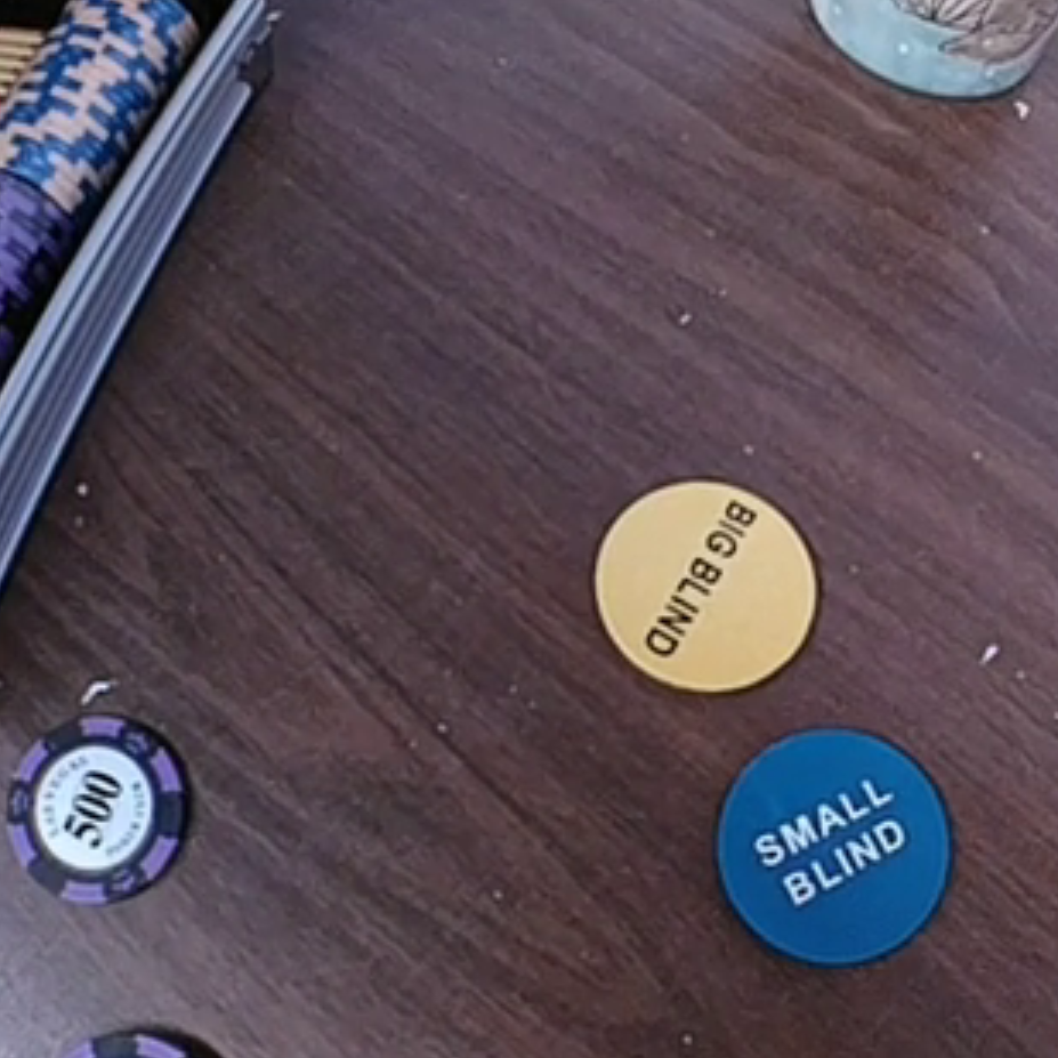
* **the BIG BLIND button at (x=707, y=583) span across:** 5 centimeters
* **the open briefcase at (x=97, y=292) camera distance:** 25 centimeters
